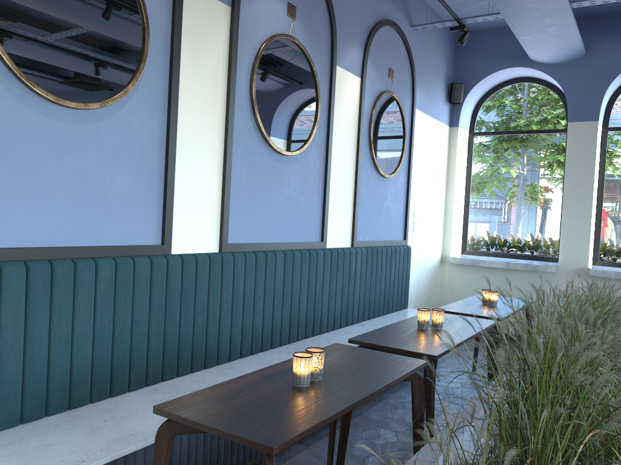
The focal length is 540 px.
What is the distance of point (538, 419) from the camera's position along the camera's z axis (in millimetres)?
1507

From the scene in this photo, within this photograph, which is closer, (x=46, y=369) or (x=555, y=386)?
(x=555, y=386)

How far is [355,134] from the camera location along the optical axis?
15.9ft

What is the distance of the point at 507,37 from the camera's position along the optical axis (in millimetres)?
6676

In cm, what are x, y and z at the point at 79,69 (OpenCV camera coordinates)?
(-107, -75, 248)

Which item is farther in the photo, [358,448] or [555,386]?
[358,448]

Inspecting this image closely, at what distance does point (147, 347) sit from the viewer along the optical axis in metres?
2.86

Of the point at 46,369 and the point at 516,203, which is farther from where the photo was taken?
the point at 516,203

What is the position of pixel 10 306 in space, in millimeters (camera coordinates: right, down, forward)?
(-1235, 303, 2211)

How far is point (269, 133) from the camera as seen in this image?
12.3 feet

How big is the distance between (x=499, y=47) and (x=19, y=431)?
21.5ft

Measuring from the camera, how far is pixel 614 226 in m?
6.48

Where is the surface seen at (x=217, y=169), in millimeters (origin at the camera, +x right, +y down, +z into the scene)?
(-576, -392, 3330)

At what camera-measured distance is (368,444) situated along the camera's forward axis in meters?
3.37

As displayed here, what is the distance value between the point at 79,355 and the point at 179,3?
1.92m

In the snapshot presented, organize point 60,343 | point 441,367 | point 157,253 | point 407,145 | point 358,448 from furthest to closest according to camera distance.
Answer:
point 407,145, point 441,367, point 358,448, point 157,253, point 60,343

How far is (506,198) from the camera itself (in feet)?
23.5

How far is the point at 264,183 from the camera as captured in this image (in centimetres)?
374

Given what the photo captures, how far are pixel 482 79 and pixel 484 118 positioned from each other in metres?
0.64

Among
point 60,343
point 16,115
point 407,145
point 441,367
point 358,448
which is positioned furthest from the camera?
point 407,145

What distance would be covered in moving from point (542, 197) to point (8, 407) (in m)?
6.42

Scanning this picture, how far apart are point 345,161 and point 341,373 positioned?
9.04 ft

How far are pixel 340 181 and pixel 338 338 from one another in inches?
52.8
